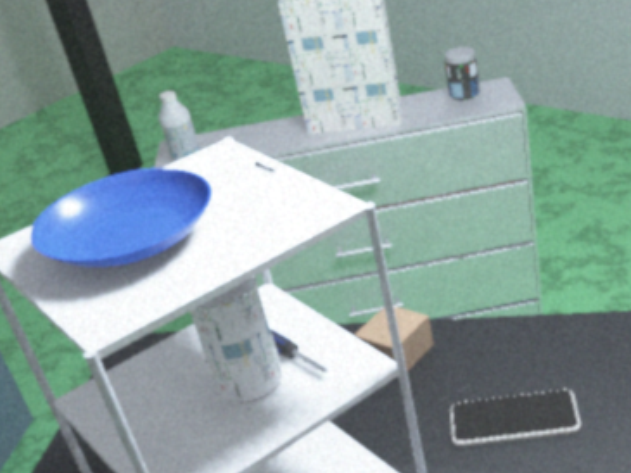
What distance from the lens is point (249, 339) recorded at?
889 millimetres

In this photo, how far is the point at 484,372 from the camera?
1182 mm

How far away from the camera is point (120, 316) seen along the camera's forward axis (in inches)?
29.81

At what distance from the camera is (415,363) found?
1227mm

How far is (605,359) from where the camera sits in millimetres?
1152

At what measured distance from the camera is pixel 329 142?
79.40 inches

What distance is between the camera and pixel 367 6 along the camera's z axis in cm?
190.3

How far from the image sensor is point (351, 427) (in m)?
1.147

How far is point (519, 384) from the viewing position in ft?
3.767
